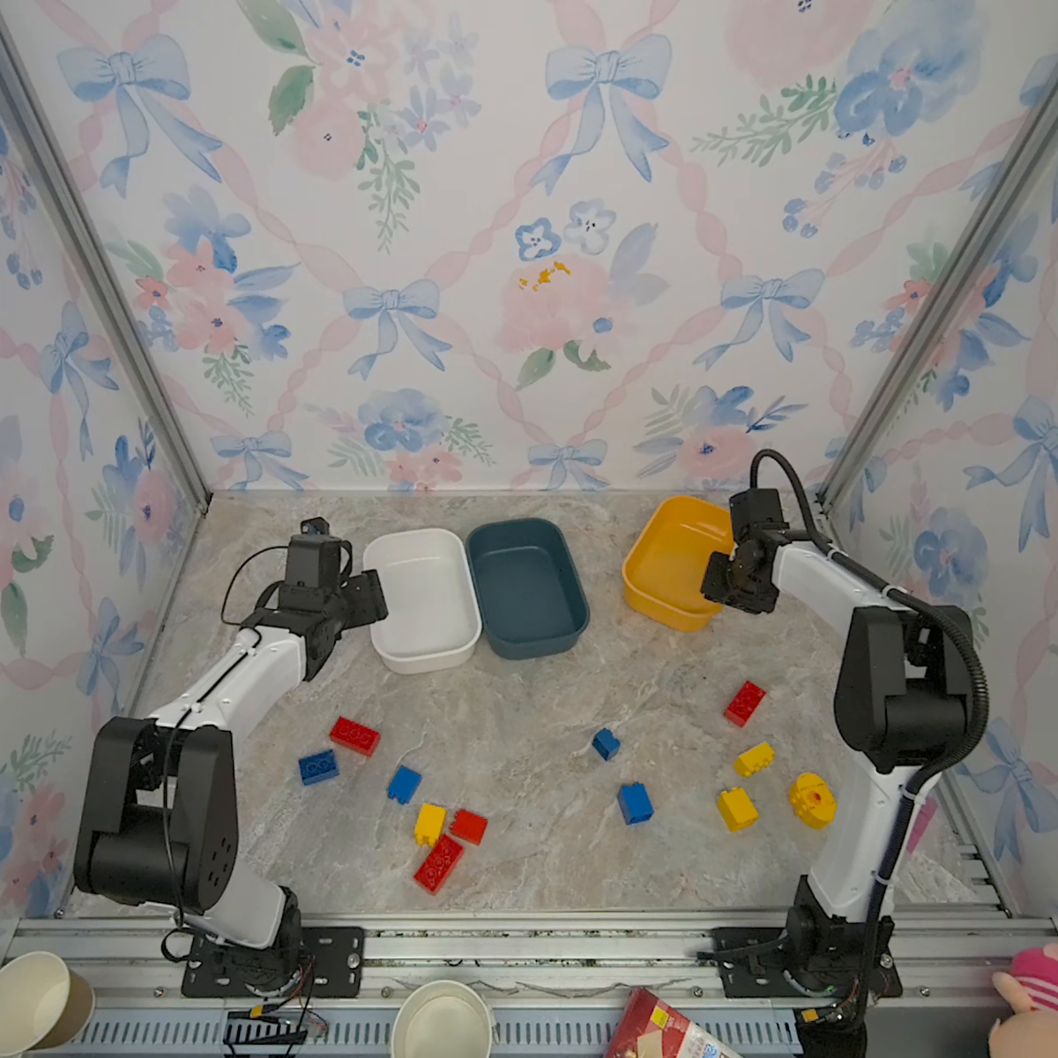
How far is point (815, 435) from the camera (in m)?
1.18
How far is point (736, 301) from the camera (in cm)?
97.9
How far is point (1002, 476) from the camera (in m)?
0.87
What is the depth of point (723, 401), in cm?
111.8
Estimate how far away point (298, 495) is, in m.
1.25
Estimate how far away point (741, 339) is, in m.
1.03
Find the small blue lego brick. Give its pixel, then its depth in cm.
(607, 745), 89.6 cm
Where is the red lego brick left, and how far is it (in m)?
(353, 734), 0.911 m
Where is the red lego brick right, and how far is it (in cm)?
(743, 706), 94.3 cm
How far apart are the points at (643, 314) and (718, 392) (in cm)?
21.1
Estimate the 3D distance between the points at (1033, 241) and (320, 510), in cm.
109.9
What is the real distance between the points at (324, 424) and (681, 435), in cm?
62.9
